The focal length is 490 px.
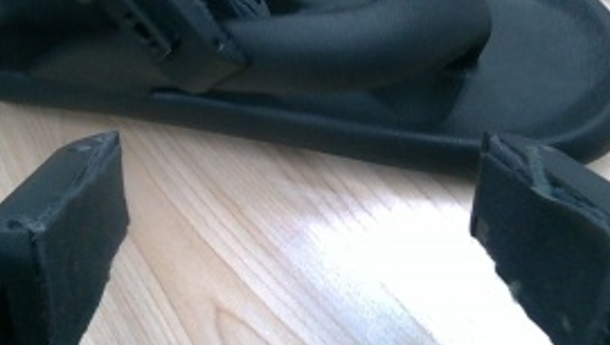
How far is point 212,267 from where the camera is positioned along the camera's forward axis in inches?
6.65

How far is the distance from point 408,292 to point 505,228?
0.243 ft

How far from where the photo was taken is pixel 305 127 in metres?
0.171

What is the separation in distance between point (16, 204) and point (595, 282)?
0.270ft

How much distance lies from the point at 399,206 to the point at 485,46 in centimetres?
6.0

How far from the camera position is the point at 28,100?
198 mm

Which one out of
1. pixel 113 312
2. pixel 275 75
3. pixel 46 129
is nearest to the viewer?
pixel 275 75

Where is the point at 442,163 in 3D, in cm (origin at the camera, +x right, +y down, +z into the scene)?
(4.5, -0.3, 16.9)

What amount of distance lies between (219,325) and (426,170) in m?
0.086

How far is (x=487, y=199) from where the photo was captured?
94mm

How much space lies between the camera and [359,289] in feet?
0.528

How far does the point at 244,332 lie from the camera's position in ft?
0.518

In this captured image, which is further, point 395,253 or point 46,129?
point 46,129

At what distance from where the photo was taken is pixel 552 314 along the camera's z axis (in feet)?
0.269

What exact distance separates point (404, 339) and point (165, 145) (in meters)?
0.113

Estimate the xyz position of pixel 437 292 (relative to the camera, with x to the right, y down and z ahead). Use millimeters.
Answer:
(40, 36, 158)

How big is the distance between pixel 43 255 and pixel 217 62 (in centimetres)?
8.7

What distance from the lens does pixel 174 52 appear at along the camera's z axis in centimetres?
14.2

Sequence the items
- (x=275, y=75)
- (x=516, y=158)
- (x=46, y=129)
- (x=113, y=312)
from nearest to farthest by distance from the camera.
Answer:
1. (x=516, y=158)
2. (x=275, y=75)
3. (x=113, y=312)
4. (x=46, y=129)

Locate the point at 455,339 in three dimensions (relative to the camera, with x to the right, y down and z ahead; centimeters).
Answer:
(4.4, 4.8, 15.2)

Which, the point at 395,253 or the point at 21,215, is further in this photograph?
the point at 395,253

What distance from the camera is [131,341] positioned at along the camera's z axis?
6.28 inches

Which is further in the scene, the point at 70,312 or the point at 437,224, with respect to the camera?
the point at 437,224
